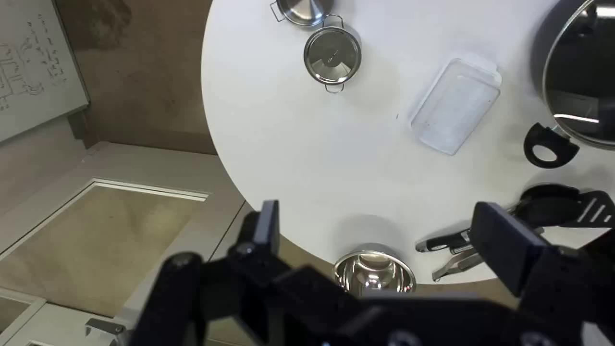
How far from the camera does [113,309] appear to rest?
1.096 meters

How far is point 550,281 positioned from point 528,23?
24.08 inches

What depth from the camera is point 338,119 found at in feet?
2.394

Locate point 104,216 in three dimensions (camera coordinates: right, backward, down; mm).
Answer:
(-846, -1467, 177)

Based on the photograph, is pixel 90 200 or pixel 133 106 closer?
pixel 90 200

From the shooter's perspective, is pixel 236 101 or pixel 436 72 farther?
pixel 236 101

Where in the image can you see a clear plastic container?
(453,108)

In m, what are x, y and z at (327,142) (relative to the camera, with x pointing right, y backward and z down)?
(0.043, -0.765, -0.068)

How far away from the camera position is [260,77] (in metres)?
0.725

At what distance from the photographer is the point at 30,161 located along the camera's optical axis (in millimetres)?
1562

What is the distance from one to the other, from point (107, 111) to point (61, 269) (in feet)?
3.074

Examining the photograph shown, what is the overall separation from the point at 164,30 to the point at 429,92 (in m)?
1.320

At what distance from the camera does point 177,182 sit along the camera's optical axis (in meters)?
1.595

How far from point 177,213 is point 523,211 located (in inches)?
50.03

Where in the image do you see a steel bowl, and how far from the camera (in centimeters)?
[372,272], 86.9 centimeters

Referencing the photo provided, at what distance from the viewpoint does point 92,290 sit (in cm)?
115.0

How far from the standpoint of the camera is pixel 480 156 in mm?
699

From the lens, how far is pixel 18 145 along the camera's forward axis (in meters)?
1.498
